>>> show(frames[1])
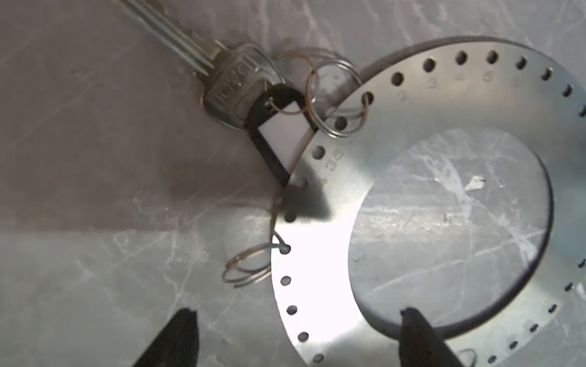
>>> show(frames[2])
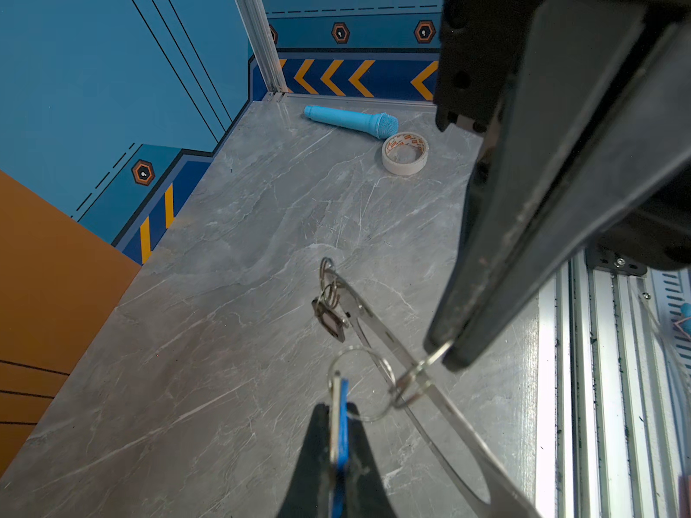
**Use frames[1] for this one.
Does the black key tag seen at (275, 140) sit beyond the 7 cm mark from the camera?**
yes

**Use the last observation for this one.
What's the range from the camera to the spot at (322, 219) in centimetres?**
about 56.5 cm

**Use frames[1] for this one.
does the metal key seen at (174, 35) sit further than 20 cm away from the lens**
no

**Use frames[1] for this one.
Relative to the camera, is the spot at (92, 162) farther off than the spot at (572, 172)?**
no

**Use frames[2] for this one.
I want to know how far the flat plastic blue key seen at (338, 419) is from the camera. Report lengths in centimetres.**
about 8.1 cm

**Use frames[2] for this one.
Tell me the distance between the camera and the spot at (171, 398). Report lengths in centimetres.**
about 44.5 cm

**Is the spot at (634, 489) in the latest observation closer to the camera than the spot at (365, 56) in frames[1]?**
no

